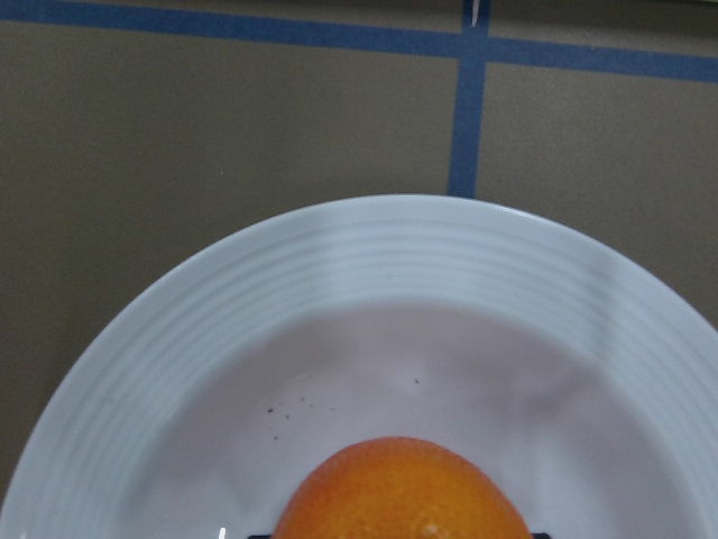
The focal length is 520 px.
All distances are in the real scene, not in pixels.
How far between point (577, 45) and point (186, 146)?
146mm

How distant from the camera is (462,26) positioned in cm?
19.0

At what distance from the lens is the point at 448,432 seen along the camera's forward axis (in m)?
0.164

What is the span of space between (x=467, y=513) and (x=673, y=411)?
0.216 ft

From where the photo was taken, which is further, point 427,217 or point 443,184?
point 443,184

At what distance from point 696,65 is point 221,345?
0.191m

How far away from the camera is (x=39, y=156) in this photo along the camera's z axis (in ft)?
0.622

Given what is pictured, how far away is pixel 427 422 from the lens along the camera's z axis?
0.538 ft

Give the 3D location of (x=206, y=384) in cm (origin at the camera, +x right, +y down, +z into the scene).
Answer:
(-4.4, 3.3, 15.2)

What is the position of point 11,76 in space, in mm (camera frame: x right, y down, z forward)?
(-129, -73, 193)

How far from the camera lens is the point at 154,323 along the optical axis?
14.8 cm

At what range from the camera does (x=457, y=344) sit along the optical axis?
0.157m

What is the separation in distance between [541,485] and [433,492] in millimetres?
50

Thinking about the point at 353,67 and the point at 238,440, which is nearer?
the point at 238,440

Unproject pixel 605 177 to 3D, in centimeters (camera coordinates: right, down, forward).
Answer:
(8.6, -3.3, 18.2)

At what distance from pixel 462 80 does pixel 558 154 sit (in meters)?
0.043

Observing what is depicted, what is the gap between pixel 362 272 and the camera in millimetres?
152

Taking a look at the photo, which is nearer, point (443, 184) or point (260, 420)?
point (260, 420)

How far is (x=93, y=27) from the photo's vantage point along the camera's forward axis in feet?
0.635

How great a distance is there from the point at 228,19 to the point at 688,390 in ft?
0.633

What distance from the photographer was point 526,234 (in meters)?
0.148
